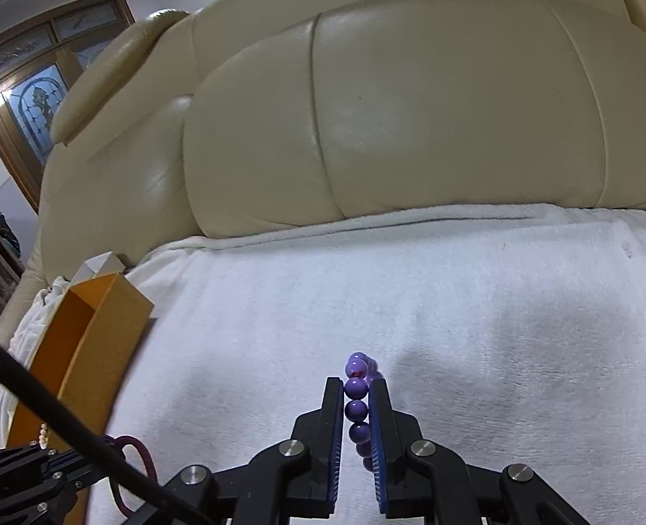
* **more distant: pixel 298,249 or pixel 208,407:** pixel 298,249
* **camera-to-pixel 558,461 distance (m):** 0.103
* **sensor-to-pixel 126,234 distance (m):** 0.472
* **Euclidean pixel 558,461–pixel 208,407 (m):** 0.230
* **pixel 528,60 depth value (m):** 0.205
* **camera-to-pixel 513,72 distance (m):** 0.213
* **d(pixel 298,249, pixel 126,234) (m):** 0.354
